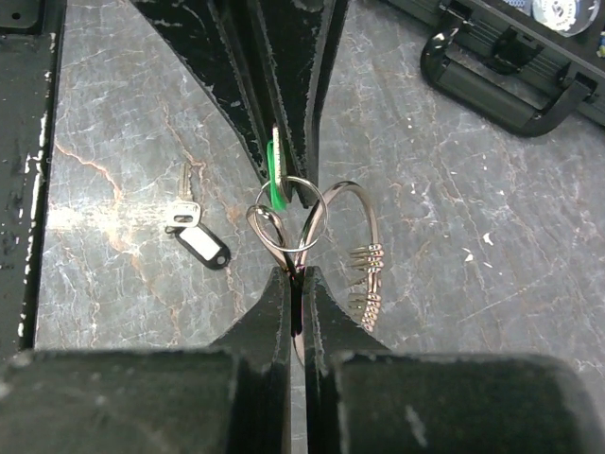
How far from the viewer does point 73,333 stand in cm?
28.1

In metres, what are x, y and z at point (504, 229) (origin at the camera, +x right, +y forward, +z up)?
(0.175, 0.353, -0.002)

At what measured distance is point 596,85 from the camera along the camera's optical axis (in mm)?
337

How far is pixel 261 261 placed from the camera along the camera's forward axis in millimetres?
314

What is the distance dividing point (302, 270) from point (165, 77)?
0.266m

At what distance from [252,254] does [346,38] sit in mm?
217

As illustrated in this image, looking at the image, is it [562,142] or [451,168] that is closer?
[451,168]

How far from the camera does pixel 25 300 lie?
28.1cm

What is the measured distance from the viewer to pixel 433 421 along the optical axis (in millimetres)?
31

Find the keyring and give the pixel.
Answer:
(291, 213)

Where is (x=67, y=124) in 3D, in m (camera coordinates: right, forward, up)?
(-0.181, 0.314, 0.079)

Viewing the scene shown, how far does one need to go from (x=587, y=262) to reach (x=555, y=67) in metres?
0.172

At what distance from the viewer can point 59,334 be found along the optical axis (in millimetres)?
279

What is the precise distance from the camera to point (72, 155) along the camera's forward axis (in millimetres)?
309

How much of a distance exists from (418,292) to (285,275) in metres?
0.222

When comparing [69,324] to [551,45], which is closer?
[69,324]

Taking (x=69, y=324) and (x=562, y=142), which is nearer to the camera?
(x=69, y=324)

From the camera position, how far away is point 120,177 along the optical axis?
0.311 m
